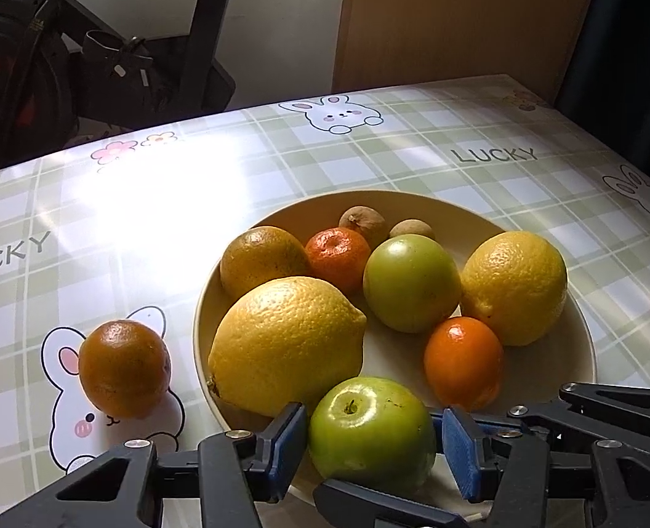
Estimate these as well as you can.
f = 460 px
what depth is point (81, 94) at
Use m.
0.944 m
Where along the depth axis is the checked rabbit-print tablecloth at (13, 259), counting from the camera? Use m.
0.256 m
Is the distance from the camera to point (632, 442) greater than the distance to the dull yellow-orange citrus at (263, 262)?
no
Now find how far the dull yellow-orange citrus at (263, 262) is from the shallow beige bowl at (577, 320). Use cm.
16.2 cm
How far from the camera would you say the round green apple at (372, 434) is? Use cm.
13.8 cm
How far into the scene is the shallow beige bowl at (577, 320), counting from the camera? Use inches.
8.4 in
